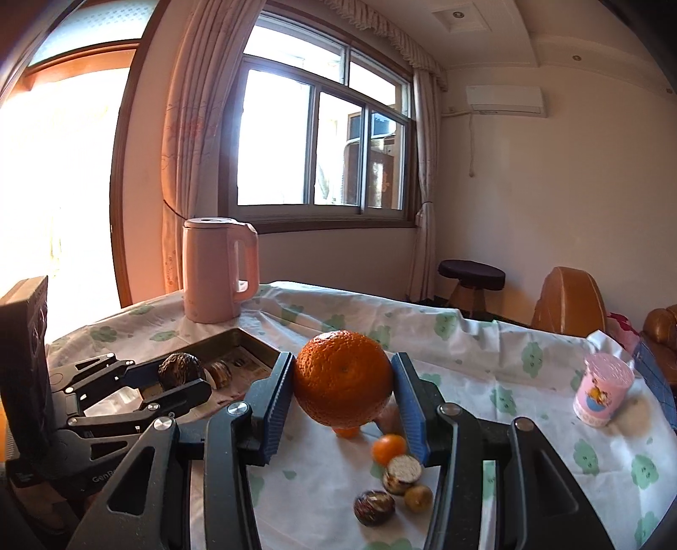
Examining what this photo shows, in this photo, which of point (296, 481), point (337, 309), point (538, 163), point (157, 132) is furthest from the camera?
point (538, 163)

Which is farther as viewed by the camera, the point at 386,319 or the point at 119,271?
the point at 119,271

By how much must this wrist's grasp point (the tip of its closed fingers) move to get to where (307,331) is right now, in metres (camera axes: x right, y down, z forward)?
(-0.064, 0.038, 0.352)

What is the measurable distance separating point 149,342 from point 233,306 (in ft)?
0.670

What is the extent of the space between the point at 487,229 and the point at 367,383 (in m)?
2.529

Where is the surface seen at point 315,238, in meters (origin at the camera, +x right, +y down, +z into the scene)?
(-0.166, -0.331, 1.596)

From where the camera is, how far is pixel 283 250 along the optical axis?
57.49 inches

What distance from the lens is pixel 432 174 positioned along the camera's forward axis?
83.72 inches

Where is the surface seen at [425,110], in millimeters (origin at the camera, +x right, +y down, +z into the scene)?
(759, -1643, 1853)

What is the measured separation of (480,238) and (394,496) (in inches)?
97.78

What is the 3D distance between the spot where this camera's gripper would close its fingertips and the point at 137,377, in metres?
0.160

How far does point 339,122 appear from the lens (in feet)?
5.224

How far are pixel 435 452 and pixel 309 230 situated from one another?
61.40 inches

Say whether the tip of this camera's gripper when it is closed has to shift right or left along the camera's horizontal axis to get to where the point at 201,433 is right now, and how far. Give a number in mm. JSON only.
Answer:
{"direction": "left", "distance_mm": 47}

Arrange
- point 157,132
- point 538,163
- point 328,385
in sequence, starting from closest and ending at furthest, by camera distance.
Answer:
point 328,385 → point 157,132 → point 538,163

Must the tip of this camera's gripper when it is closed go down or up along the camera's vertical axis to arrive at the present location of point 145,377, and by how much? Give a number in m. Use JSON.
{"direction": "down", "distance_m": 0.030}

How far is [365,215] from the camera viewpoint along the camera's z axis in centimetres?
194.5

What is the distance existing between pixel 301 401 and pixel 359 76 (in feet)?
7.835

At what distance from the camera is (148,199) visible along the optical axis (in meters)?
0.835

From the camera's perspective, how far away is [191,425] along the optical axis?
0.228 ft

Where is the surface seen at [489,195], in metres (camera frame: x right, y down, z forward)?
(1.399, -0.904, 2.045)

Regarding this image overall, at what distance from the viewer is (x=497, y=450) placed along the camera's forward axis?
5.9 centimetres

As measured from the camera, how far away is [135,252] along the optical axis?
2.845 feet

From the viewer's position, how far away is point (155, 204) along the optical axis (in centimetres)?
86.4

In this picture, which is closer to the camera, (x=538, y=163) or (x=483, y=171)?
(x=538, y=163)

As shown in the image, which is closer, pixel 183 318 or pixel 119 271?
pixel 183 318

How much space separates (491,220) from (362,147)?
135.8 centimetres
